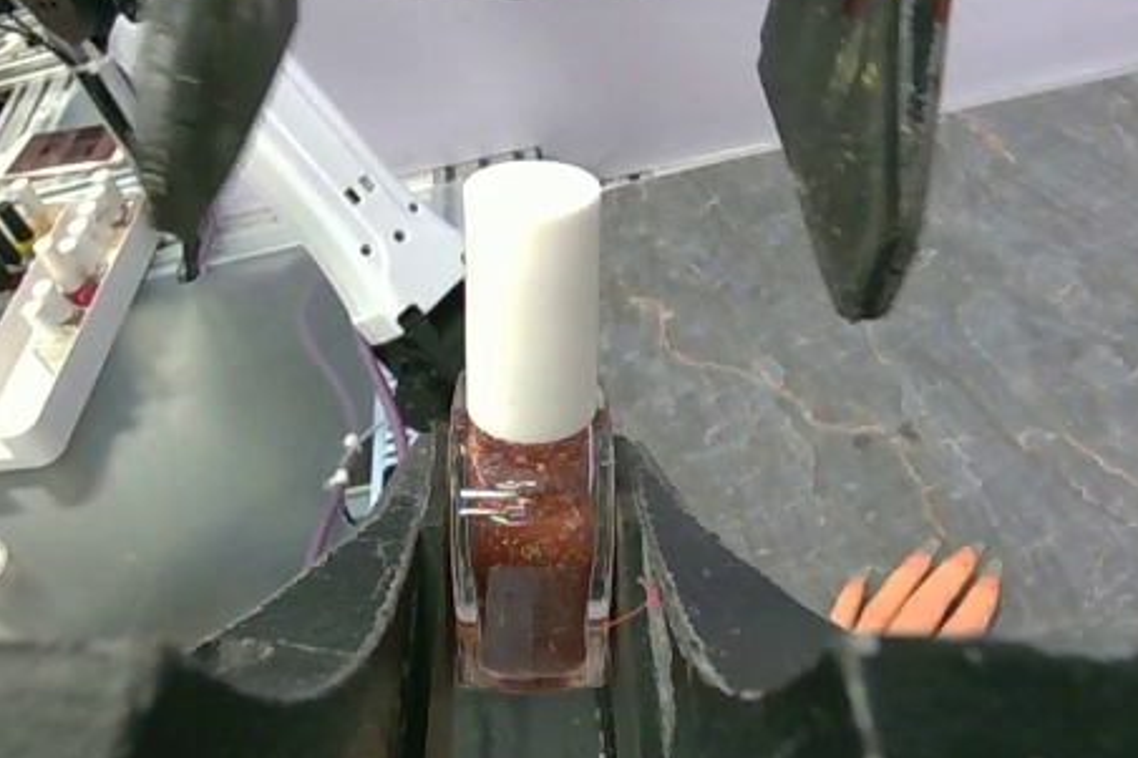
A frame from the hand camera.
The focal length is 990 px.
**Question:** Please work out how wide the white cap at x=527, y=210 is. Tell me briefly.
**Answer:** It's about 0.015 meters across.

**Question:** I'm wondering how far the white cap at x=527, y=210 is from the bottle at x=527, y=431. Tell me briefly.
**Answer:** My estimate is 0.028 meters.

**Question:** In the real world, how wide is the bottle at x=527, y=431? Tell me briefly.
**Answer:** Just about 0.020 meters.

